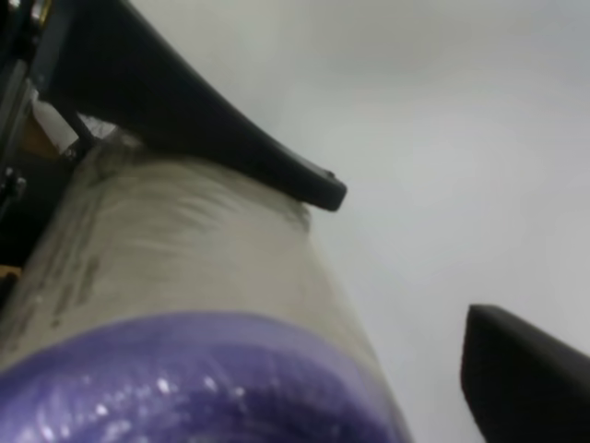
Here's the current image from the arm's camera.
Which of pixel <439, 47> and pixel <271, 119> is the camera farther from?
Pixel <271, 119>
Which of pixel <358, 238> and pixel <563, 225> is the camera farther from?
Pixel <358, 238>
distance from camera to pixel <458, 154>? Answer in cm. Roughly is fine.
Approx. 40 cm
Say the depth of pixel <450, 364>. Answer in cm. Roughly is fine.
Approx. 38 cm
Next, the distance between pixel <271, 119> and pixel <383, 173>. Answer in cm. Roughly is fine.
Approx. 12 cm
